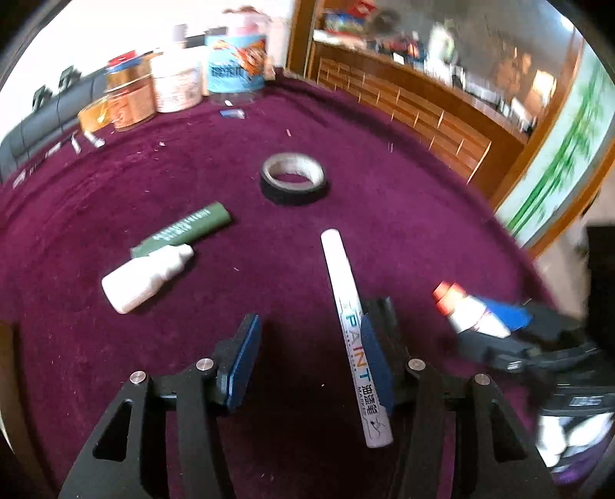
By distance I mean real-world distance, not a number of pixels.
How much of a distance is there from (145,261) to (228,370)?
100 millimetres

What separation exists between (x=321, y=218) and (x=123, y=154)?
0.909 feet

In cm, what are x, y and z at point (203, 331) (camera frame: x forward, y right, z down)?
(12.9, -6.4, 4.4)

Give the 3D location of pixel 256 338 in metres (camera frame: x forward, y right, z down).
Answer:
(0.103, -0.024, 0.037)

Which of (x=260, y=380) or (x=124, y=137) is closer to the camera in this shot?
(x=260, y=380)

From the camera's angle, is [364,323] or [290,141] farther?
[290,141]

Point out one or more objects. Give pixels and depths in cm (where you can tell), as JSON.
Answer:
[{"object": "black tape roll", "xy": [292, 180]}, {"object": "green tube", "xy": [185, 230], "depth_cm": 15.3}, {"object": "white paint marker", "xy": [352, 334], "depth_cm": 13.7}, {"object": "wooden brick-pattern counter", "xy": [423, 111], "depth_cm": 67.4}, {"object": "small white bottle", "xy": [146, 276], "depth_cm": 12.3}]

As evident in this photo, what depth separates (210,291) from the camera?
0.14 meters

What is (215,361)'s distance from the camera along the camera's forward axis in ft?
0.26

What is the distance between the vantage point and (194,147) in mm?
232

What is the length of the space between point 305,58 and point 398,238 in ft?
4.87

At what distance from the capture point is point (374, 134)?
299mm

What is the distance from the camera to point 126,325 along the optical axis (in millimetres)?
118

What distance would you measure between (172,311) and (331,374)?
10.7 centimetres

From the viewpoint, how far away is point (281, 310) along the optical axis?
0.14 m

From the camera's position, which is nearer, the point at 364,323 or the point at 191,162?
the point at 364,323

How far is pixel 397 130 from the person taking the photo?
283mm

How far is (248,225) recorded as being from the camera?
17.9 cm
